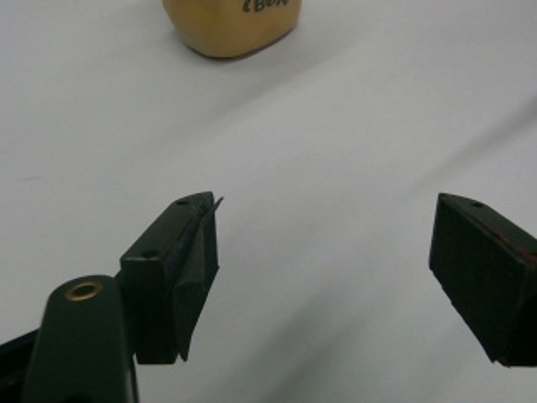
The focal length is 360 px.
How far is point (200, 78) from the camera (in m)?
0.210
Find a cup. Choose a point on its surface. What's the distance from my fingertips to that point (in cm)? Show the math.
Where the fingertips would meet: pixel (322, 221), depth ≈ 11.2 cm
Cup: pixel (230, 26), depth ≈ 19.8 cm
Ahead = object depth − fingertip depth = 19.8 − 11.2 = 8.6 cm
Right of the fingertips ≈ -4.3 cm
Down from the fingertips ≈ -10.3 cm
Total distance = √(ahead² + right² + down²) = √(8.6² + (-4.3)² + (-10.3)²) = 14.1 cm
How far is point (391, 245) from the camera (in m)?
0.154
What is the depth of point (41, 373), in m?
0.049
